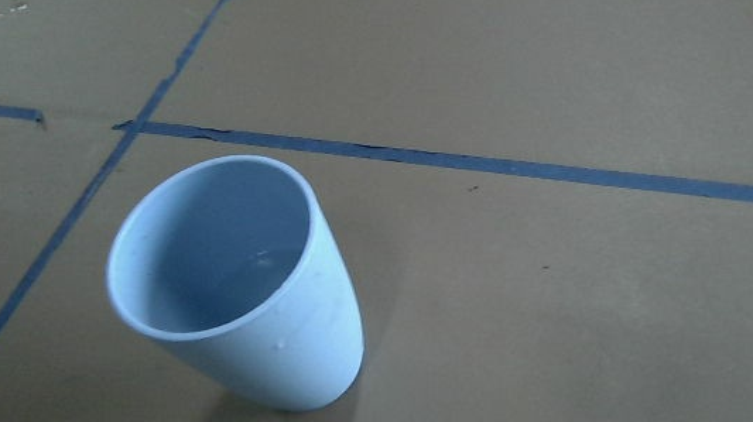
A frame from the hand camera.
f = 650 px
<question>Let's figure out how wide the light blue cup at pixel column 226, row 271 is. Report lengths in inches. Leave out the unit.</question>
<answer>3</answer>
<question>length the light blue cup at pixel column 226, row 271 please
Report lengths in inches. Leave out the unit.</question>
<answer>4</answer>
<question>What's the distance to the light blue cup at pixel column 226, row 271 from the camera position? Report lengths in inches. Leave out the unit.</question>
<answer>12</answer>
